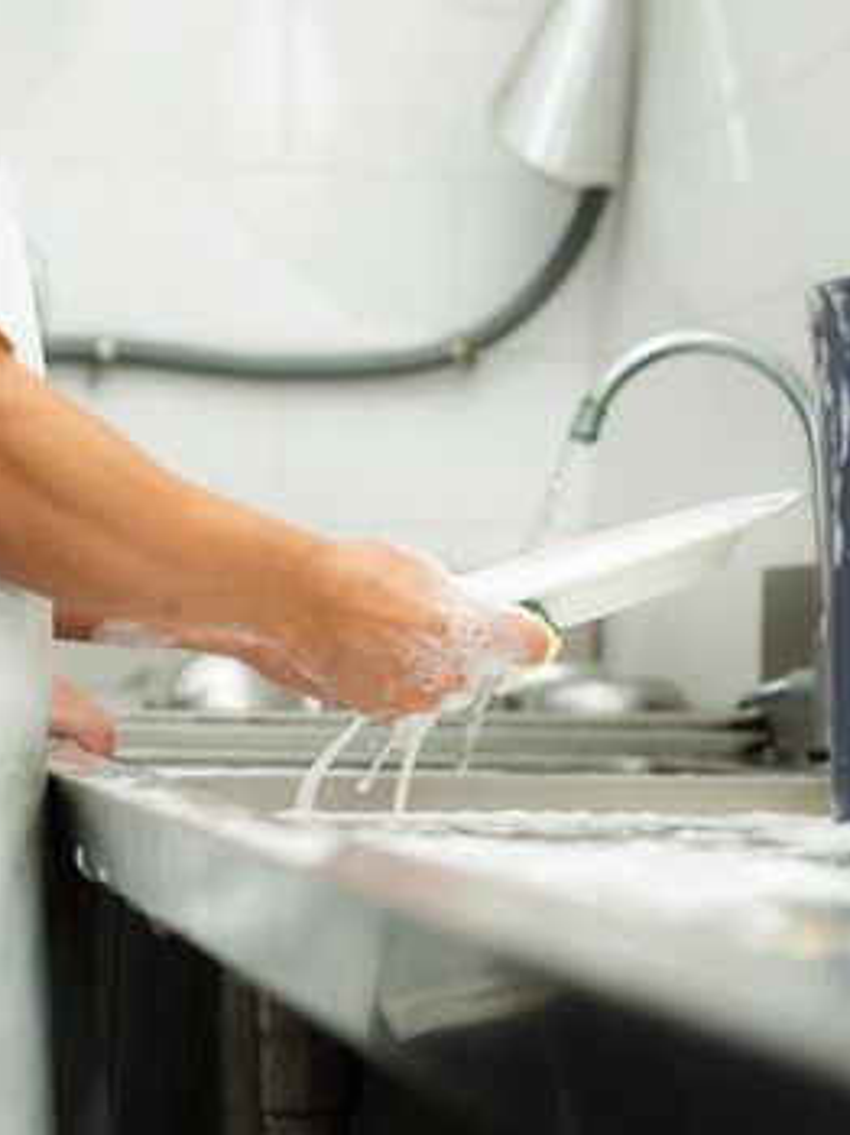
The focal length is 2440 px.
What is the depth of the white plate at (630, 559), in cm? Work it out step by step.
Opposite edges: (474, 593), (799, 494)
Real span: about 17.6 cm
Apparent span = sqrt((799 - 474)^2 + (593 - 494)^2) = 340 px
Distance from the camera = focal length * real span / apparent span = 2440 * 17.6 / 340 = 126.3 cm
